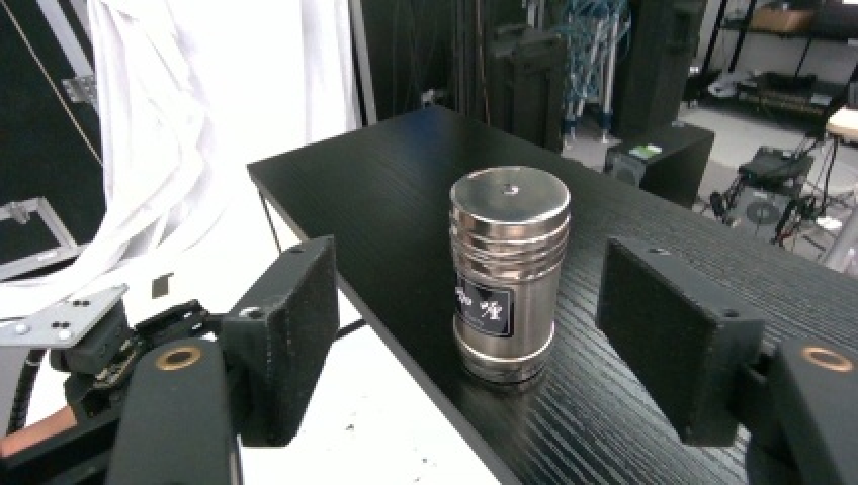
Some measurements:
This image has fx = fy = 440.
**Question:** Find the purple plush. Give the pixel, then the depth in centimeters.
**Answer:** purple plush not found

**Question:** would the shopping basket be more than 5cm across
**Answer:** no shopping basket in this image

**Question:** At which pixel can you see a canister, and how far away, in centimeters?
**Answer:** (508,243), 13.9cm

